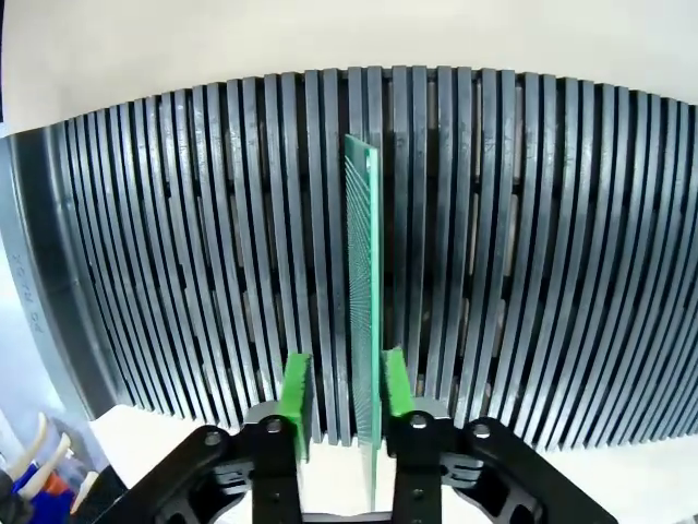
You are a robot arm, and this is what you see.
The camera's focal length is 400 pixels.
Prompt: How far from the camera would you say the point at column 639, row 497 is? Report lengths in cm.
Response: 19.6 centimeters.

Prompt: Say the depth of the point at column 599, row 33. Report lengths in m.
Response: 0.121 meters.

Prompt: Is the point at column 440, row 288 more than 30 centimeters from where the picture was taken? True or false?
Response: False.

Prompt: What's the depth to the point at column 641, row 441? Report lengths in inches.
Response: 6.6 inches.

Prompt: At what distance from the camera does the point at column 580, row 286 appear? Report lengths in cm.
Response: 14.5 centimeters.

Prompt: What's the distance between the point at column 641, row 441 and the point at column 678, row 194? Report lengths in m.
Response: 0.143 meters.

